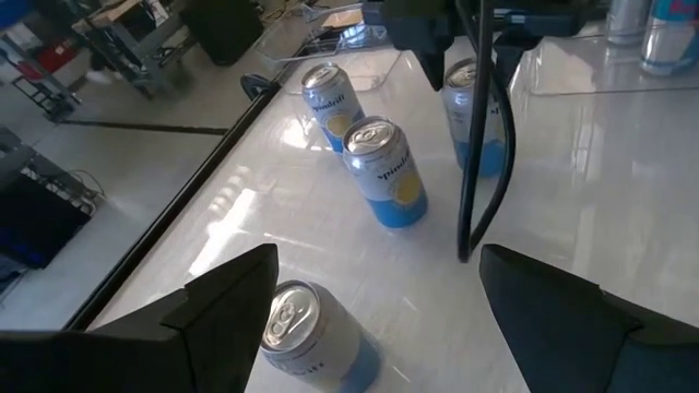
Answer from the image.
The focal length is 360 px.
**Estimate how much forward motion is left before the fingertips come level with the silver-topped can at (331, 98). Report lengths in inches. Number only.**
14.9

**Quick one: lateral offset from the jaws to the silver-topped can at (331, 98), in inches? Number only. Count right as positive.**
-1.5

